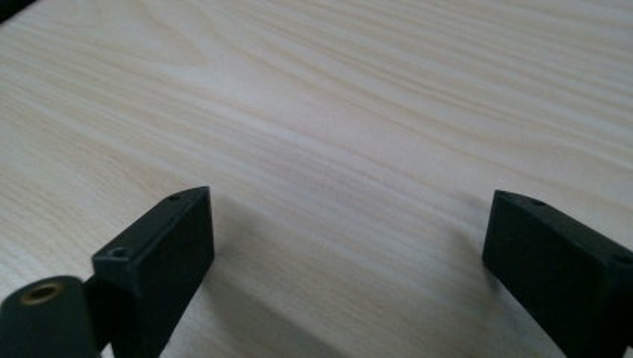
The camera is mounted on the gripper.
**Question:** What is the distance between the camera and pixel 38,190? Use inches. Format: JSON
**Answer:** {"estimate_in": 4.5}

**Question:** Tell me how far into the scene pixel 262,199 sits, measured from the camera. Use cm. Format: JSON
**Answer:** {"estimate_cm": 11.3}

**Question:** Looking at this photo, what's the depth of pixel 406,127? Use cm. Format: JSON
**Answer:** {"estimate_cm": 12.6}

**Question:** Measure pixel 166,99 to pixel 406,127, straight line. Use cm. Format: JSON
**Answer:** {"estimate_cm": 9.7}

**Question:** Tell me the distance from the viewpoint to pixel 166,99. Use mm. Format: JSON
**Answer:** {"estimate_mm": 131}

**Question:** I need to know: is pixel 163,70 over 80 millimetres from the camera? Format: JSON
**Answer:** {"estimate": true}

